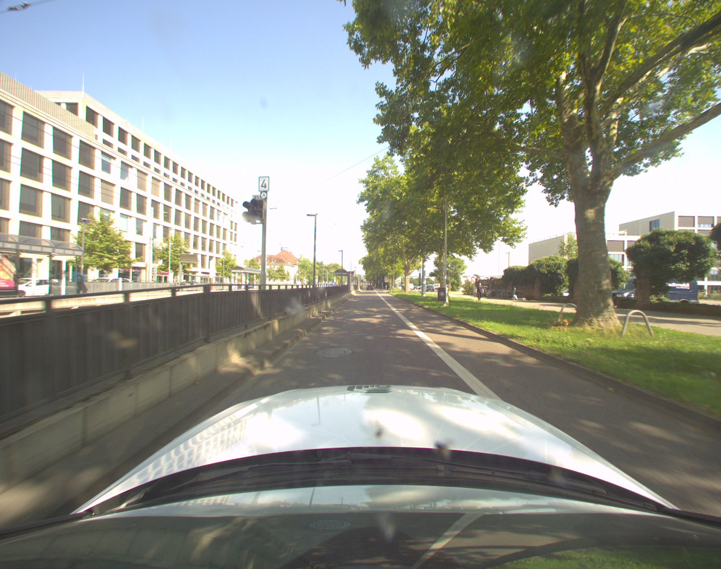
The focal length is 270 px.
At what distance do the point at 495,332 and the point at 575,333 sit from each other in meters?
2.10

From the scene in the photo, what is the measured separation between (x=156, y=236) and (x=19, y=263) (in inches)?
1474

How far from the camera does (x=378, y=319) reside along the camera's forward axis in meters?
11.8

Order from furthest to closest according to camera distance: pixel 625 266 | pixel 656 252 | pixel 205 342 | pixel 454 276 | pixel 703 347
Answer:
pixel 454 276
pixel 625 266
pixel 656 252
pixel 703 347
pixel 205 342

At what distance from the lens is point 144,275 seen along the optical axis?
43086mm

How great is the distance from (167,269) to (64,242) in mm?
10432

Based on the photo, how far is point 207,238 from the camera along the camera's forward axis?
5942 centimetres

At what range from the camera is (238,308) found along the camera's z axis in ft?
17.6

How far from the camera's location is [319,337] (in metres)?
8.03

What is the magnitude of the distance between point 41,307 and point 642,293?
2910 cm

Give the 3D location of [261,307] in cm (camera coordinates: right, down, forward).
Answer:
(-254, 58, 659)

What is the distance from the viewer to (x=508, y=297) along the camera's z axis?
85.6ft

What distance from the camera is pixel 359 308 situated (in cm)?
1760

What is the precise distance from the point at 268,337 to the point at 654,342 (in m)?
9.06

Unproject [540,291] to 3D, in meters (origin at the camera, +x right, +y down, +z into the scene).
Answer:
(15.78, 0.76, 24.28)

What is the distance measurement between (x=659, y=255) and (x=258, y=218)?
20.1m

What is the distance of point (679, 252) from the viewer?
13770 mm

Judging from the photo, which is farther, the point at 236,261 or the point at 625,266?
the point at 236,261

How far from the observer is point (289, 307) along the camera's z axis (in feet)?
29.6

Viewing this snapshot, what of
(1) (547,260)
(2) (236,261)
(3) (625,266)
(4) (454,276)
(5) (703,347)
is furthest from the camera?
(4) (454,276)

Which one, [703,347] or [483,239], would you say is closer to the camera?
[703,347]

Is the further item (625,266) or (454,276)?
(454,276)

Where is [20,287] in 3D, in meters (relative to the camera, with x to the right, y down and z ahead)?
(-17.49, 0.22, 13.66)
